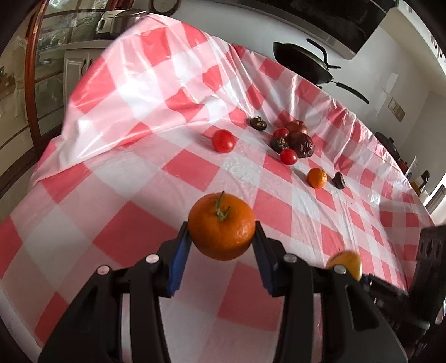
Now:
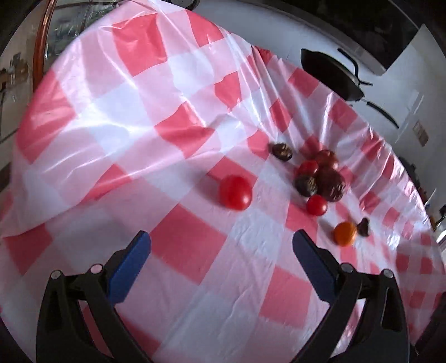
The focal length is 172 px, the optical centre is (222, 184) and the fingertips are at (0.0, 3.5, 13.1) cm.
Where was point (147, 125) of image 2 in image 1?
[161, 99]
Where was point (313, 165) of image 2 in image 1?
[284, 130]
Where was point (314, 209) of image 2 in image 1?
[286, 158]
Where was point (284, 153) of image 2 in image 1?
[259, 124]
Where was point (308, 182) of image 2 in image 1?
[280, 141]
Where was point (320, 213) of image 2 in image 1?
[292, 162]
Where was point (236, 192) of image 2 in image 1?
[223, 139]
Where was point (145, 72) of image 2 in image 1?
[159, 65]
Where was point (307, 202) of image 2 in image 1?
[281, 154]
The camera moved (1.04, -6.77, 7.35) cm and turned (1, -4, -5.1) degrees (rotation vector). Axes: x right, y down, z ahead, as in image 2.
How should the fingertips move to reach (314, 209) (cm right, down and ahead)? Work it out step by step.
Same point in image 1: (286, 158)
Lens distortion: too large to triangulate
Estimated depth: about 22.3 cm
Right of the camera: about 13.6 cm
Down from the camera: about 3.6 cm
From the fingertips = (right, down, depth) - fingertips = (13.6, 3.6, 22.3) - (0.0, 3.5, 13.1) = (13.6, 0.1, 9.2) cm
Is that point where the fingertips would close? no
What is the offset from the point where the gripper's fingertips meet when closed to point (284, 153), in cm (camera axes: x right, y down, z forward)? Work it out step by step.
Same point in image 1: (259, 124)
Lens distortion: too large to triangulate
Estimated depth: about 30.3 cm
Right of the camera: about 11.7 cm
Down from the camera: about -5.7 cm
From the fingertips = (right, down, depth) - fingertips = (11.7, -5.7, 30.3) - (0.0, 3.5, 13.1) = (11.7, -9.2, 17.2) cm
Is that point where the fingertips would close? no
